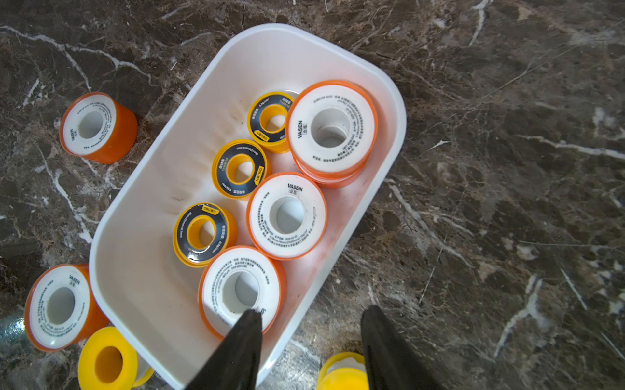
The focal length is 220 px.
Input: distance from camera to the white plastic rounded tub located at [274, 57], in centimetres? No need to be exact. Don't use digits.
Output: twenty centimetres
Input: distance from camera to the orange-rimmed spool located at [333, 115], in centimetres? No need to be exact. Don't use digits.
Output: eighteen centimetres
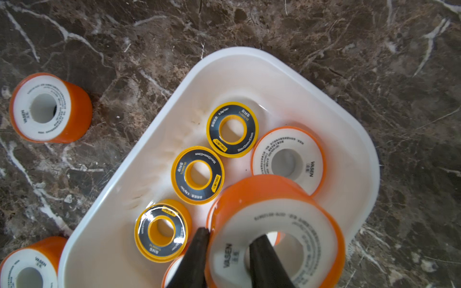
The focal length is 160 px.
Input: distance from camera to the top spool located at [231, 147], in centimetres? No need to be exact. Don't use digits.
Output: seventeen centimetres
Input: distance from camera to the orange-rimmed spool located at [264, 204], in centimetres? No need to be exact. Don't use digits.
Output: eight centimetres
